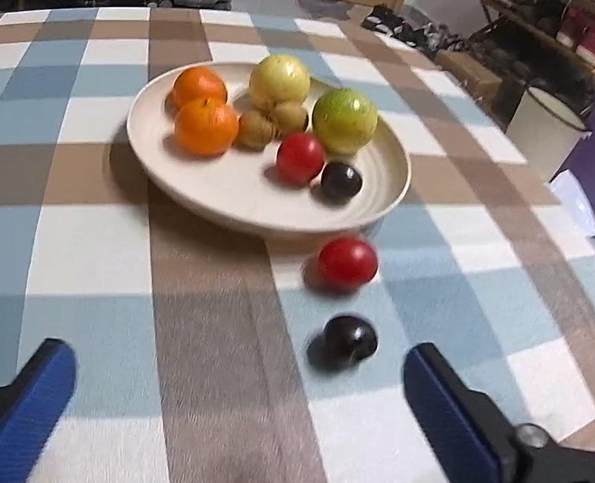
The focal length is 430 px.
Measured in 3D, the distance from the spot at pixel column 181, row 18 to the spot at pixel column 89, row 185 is 36.3 cm.
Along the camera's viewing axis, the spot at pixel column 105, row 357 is 19.6 cm out.
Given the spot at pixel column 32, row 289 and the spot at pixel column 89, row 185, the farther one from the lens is the spot at pixel column 89, row 185.
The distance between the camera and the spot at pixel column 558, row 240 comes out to 38.0 cm.
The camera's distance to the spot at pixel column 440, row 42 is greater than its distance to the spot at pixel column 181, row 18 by 157.7 cm.
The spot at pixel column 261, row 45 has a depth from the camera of 50.6 cm.
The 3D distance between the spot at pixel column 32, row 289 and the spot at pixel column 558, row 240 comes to 45.0 cm.
